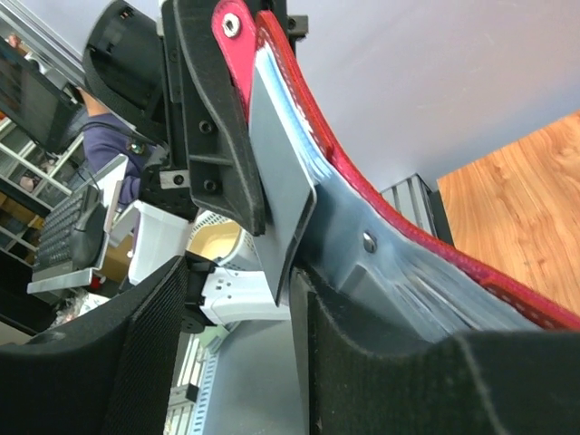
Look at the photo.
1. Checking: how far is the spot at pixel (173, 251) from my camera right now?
Maybe 0.415 m.
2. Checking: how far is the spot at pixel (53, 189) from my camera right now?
Maybe 3.863 m.
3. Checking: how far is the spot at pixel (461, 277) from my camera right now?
Maybe 0.090 m.
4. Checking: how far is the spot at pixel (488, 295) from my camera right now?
Maybe 0.087 m.
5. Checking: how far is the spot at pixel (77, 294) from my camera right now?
Maybe 3.826 m.
